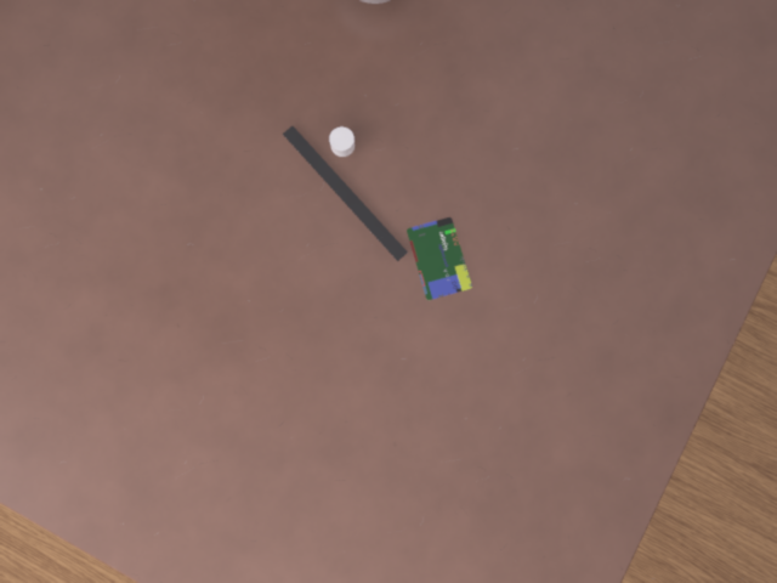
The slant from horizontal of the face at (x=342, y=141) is 1 degree.
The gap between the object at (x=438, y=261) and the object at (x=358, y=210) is 5 mm.
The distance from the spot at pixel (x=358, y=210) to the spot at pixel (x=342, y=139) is 83 mm.
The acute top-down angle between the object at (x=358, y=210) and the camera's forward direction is 41 degrees.
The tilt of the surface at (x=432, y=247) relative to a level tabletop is 0 degrees.
